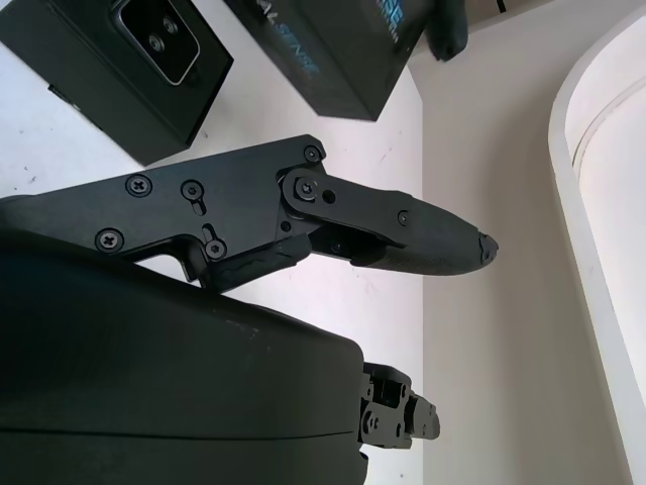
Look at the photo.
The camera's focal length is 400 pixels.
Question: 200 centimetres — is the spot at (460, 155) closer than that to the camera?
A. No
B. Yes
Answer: B

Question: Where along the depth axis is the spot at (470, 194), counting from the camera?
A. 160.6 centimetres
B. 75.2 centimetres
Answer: B

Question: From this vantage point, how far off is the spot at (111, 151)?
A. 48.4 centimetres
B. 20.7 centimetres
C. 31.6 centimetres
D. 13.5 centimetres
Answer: B

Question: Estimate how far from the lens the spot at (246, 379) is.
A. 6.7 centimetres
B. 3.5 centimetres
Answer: A

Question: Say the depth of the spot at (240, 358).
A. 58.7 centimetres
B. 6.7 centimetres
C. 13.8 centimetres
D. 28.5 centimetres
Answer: B

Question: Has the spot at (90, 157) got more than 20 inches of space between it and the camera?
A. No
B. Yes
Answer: A

